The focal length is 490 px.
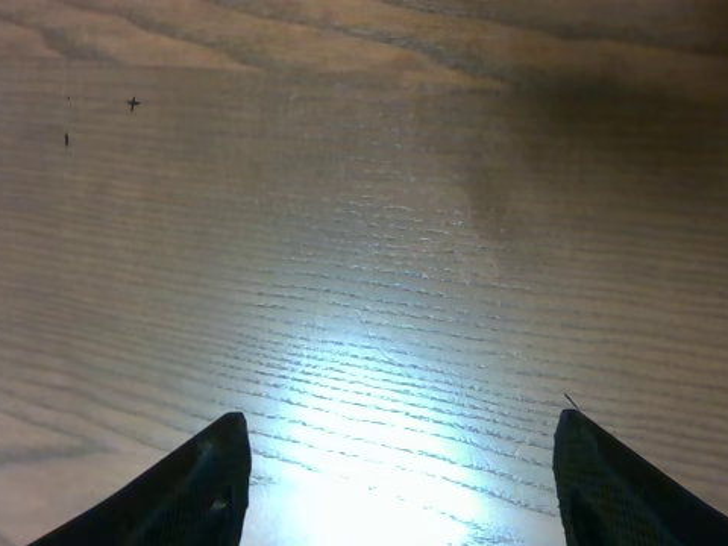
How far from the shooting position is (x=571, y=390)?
188 millimetres

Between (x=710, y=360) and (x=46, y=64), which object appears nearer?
(x=710, y=360)

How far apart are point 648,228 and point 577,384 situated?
0.214 feet

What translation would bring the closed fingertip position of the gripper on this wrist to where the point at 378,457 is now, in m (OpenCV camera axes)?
(0.000, 0.044, 0.115)

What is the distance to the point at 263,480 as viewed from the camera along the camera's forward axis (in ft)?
0.74

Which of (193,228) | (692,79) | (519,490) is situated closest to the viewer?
(692,79)

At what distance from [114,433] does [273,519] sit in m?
0.09

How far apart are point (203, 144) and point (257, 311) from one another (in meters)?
0.07

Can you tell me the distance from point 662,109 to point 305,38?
0.460 ft

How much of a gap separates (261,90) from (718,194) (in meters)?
0.18

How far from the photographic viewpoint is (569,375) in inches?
7.37

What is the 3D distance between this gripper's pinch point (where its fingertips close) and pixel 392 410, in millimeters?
114

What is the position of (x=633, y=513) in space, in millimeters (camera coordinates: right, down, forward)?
(36, 32, 63)

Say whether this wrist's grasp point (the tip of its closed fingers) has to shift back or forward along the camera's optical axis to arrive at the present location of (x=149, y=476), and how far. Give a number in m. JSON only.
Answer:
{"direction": "back", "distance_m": 0.025}

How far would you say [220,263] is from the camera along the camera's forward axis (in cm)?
22.0

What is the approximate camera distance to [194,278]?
224 mm

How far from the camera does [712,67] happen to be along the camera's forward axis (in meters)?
0.17

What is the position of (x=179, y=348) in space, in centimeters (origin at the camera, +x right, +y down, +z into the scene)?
(-8.3, 3.4, 22.9)

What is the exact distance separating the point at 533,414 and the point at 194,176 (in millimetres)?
174

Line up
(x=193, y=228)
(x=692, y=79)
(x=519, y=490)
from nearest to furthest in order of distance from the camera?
(x=692, y=79) → (x=519, y=490) → (x=193, y=228)

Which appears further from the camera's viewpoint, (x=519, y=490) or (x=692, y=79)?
(x=519, y=490)

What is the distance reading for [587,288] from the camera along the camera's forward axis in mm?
183

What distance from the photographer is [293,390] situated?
0.712ft

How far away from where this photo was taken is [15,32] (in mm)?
234

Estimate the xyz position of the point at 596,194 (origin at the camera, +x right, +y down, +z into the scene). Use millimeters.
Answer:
(88, -29, 179)

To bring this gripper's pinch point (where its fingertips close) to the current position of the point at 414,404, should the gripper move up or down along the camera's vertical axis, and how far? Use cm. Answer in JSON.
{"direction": "down", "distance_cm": 2.0}

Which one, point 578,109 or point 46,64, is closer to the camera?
point 578,109
